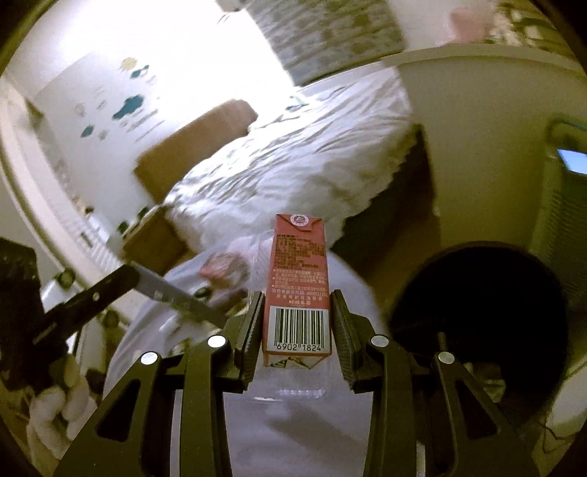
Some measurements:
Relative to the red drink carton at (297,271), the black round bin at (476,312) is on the right in the image.
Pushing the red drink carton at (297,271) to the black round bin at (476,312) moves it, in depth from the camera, farther
